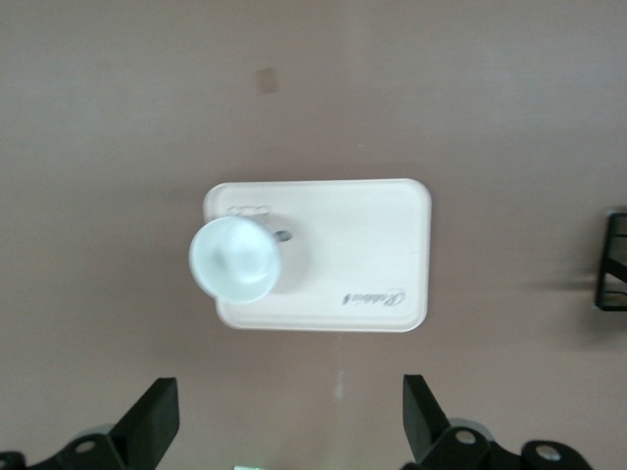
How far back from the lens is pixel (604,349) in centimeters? 52.2 cm
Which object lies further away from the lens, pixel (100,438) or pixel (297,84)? pixel (297,84)
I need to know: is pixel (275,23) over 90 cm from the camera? no
